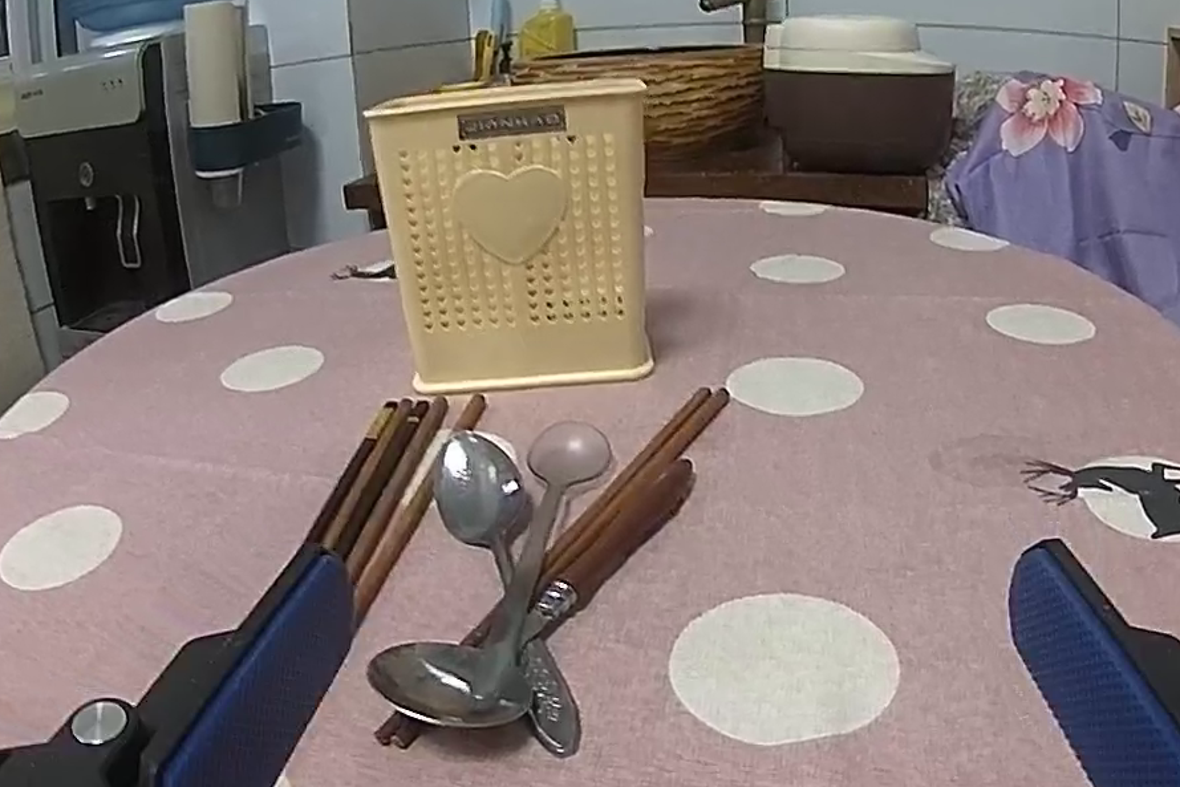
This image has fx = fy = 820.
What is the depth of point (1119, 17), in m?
1.207
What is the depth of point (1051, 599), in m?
0.094
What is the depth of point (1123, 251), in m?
0.821
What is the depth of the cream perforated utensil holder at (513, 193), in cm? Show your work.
Physical size: about 12.9 cm
Edge pixels: (392, 244), (643, 227)
Apparent size = sqrt((643 - 392)^2 + (244 - 227)^2) = 252 px
Depth = focal length * physical size / apparent size = 820 * 12.9 / 252 = 42.0 cm
